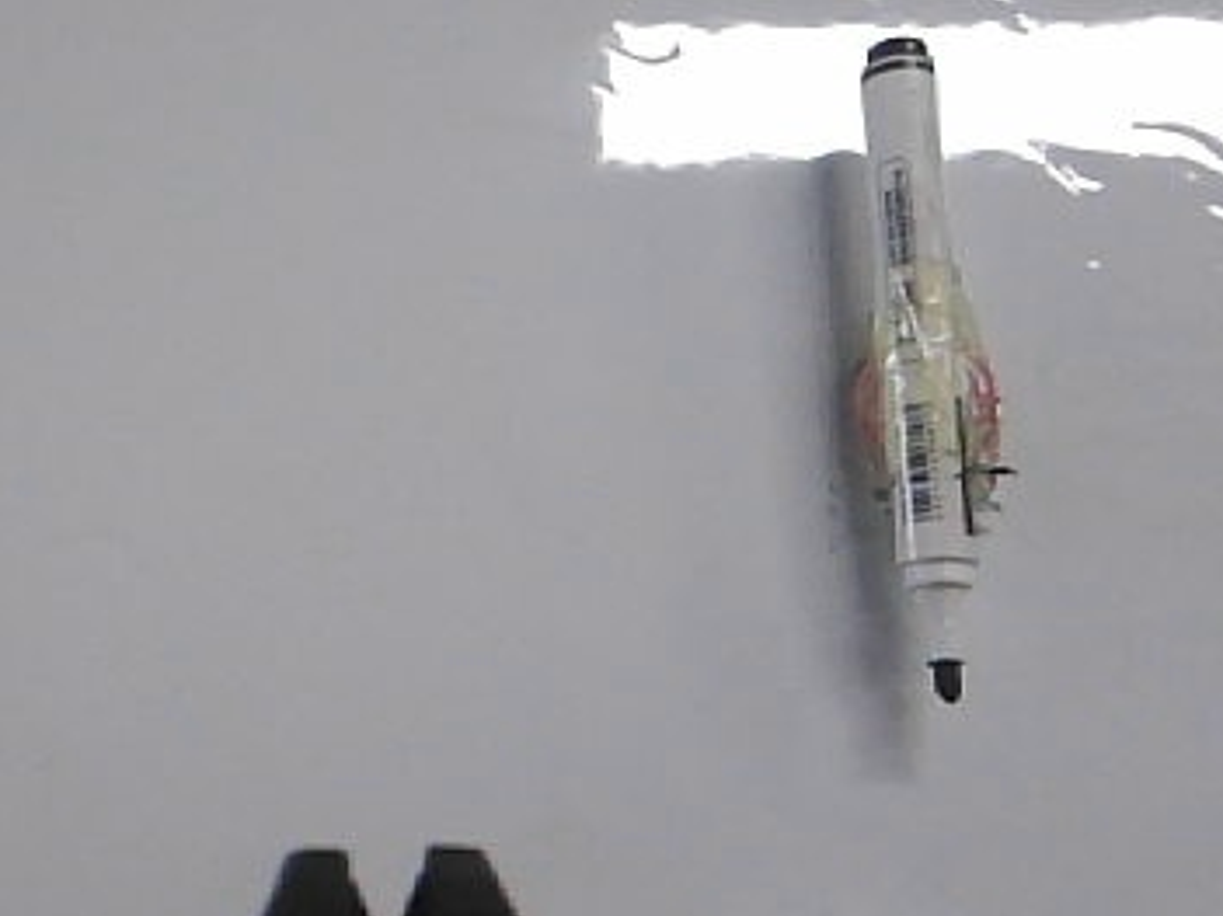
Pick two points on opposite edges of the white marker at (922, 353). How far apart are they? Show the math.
Real size ≈ 13.2 cm
Edges: (885, 44), (961, 676)
Apparent size = √((961 - 885)² + (676 - 44)²) = 637 px
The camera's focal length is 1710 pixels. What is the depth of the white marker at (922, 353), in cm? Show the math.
Depth = focal length × real size / apparent size = 1710 × 13.2 / 637 = 35.4 cm
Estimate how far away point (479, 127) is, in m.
0.381
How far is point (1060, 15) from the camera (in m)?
0.391
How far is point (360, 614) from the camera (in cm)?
34.5
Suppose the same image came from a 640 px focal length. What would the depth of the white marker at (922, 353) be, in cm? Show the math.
Depth = focal length × real size / apparent size = 640 × 13.2 / 637 = 13.3 cm
